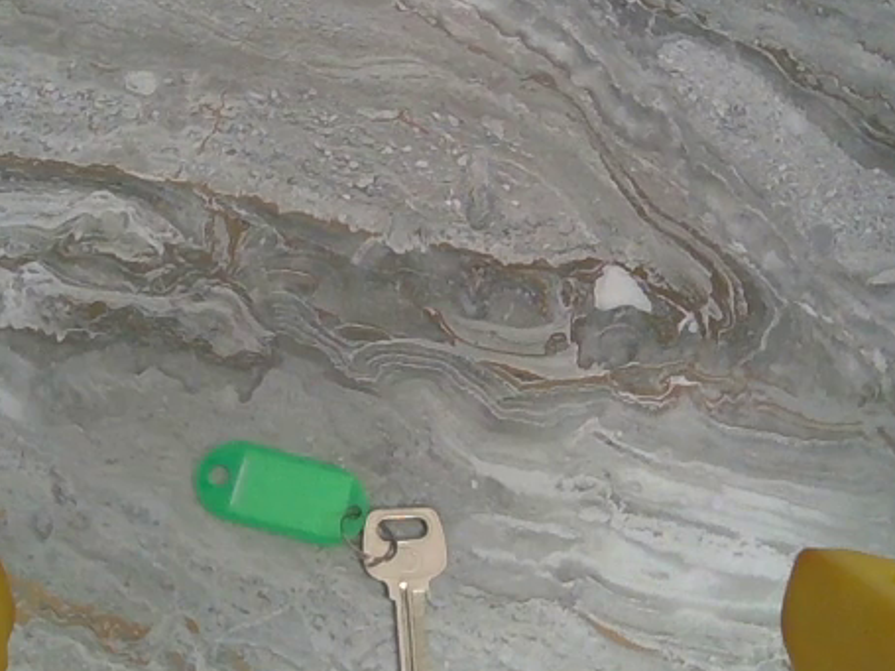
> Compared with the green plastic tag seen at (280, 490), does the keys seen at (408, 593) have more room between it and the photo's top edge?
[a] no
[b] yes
[b]
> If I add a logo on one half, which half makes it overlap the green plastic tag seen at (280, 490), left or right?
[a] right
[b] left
[b]
